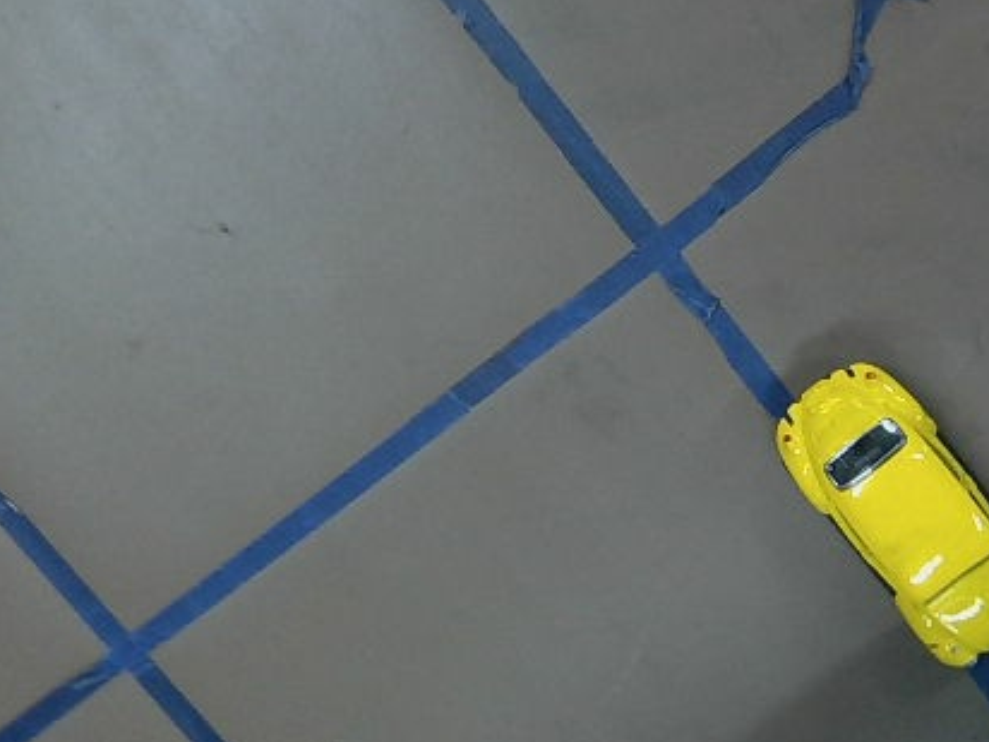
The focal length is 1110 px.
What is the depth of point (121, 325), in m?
0.352
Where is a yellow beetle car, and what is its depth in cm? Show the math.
Location: (968, 579)
Endpoints: (861, 553), (964, 471)
Apparent span = sqrt((964 - 861)**2 + (553 - 471)**2) = 132 px
True span ~ 3.9 cm
Depth = focal length * true span / apparent span = 1110 * 3.9 / 132 = 32.8 cm
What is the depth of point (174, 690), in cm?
37.4
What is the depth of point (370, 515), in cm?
35.8
